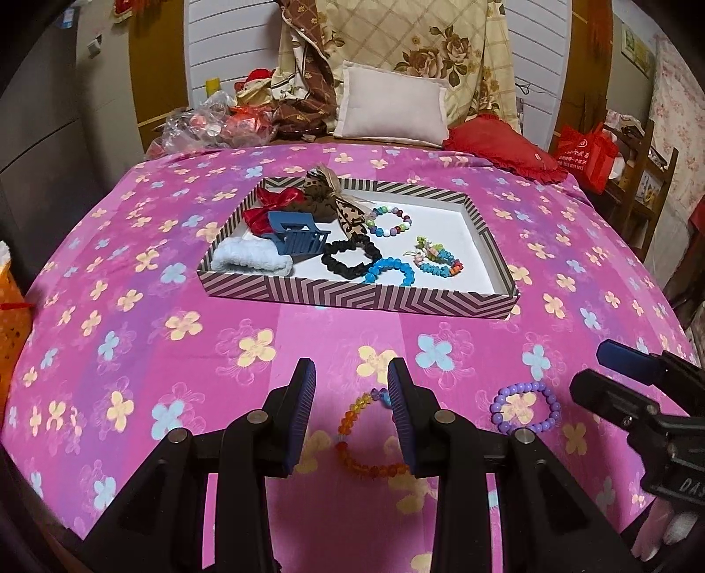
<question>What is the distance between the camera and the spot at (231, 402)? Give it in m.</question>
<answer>Maybe 0.193 meters.</answer>
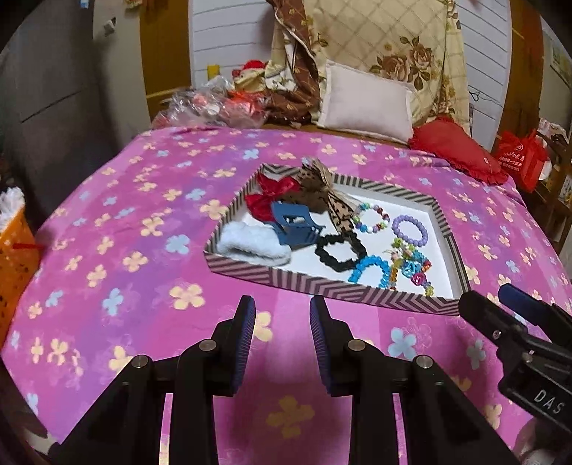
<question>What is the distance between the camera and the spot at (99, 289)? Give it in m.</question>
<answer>Maybe 0.234 meters.</answer>
